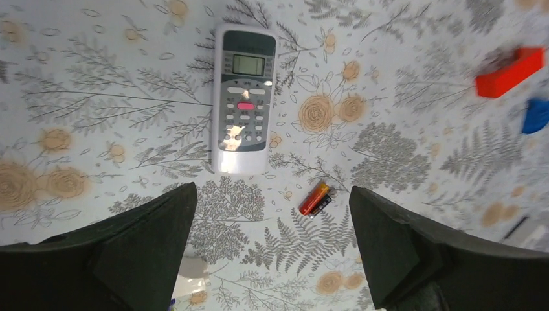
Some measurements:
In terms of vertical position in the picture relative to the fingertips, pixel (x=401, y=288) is further down.
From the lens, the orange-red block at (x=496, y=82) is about 0.318 m away.
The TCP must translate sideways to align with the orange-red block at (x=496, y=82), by 0.258 m to the right.
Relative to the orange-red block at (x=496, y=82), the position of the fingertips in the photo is lower.
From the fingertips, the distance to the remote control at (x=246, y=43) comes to 0.141 m.
